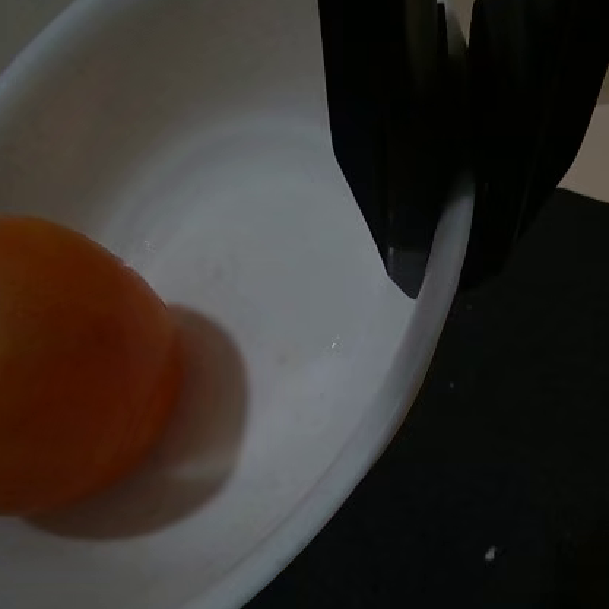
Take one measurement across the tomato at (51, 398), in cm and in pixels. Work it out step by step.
Actual size: about 6.1 cm
Endpoints: (51, 224), (51, 508)
Size in the image = 508 - 224 = 284 px
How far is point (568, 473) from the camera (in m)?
0.422
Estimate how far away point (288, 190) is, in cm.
14.9
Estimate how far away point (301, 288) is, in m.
0.138
